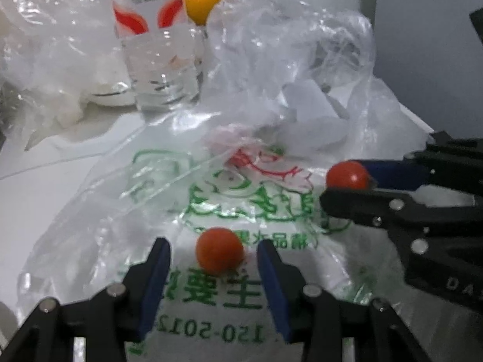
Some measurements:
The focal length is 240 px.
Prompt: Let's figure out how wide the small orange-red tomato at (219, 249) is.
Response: 2.9 centimetres

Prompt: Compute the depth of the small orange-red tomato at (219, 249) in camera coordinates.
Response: 12.7 centimetres

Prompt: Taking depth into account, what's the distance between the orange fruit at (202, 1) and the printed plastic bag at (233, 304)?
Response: 43.2 centimetres

